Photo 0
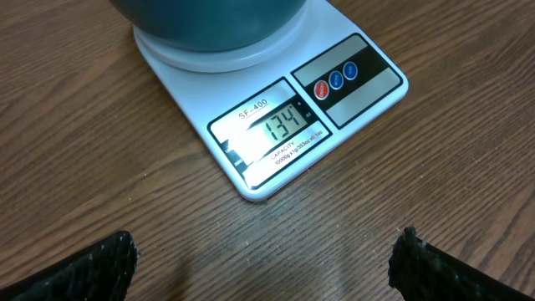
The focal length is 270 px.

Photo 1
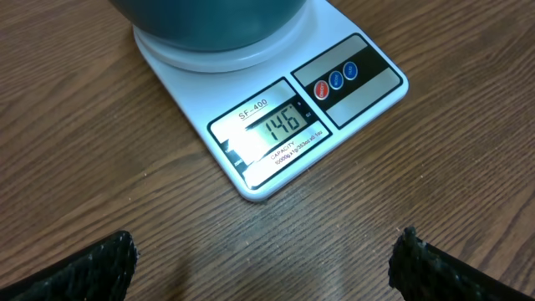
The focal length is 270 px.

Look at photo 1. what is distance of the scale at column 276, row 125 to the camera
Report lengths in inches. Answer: 7.3
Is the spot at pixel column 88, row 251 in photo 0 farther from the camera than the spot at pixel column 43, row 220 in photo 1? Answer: No
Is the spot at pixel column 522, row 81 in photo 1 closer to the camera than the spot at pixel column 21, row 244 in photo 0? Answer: No
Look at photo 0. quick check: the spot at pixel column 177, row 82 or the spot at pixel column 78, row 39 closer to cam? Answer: spot at pixel column 177, row 82
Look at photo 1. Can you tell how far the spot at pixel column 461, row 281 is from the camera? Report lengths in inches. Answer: 2.5
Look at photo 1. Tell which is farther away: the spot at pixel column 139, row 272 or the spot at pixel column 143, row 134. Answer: spot at pixel column 143, row 134
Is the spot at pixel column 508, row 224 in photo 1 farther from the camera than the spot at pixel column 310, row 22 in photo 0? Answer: No
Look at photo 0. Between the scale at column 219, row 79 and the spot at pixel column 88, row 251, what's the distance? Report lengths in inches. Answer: 5.8
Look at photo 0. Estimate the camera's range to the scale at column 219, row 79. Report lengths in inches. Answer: 7.8
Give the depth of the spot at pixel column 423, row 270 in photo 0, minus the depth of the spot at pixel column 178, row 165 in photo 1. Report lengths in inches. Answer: -4.5
